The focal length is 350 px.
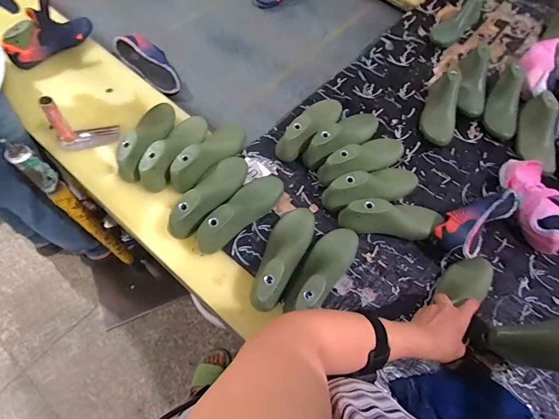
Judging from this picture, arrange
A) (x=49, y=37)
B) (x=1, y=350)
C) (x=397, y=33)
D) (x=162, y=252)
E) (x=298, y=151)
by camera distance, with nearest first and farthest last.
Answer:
(x=162, y=252), (x=298, y=151), (x=49, y=37), (x=397, y=33), (x=1, y=350)

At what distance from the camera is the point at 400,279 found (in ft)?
2.161

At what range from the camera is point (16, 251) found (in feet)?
4.506

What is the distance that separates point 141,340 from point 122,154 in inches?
33.38

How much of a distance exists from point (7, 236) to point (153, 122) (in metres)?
1.086

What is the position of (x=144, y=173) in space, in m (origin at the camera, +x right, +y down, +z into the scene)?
(-0.254, -0.068, 0.652)

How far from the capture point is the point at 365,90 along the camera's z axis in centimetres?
89.4

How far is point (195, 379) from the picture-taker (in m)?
1.190

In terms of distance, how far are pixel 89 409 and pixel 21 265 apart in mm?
627

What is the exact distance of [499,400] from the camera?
564 mm

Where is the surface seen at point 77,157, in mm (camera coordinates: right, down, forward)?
(-427, -111, 732)

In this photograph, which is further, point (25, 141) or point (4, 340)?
point (4, 340)

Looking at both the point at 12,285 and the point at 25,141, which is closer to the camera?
the point at 25,141

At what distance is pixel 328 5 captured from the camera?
1.096 meters

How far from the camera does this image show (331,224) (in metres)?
0.709

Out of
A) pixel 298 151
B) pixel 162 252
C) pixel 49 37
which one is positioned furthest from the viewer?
pixel 49 37

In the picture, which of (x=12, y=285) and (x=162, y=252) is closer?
(x=162, y=252)

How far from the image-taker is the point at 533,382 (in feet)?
1.950

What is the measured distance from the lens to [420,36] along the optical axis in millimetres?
1031

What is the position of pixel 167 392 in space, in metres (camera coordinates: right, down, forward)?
(-0.389, 0.632, 1.201)

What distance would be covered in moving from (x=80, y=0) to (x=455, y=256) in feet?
3.982

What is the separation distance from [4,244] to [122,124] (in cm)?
98.8

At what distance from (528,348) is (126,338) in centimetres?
120.0
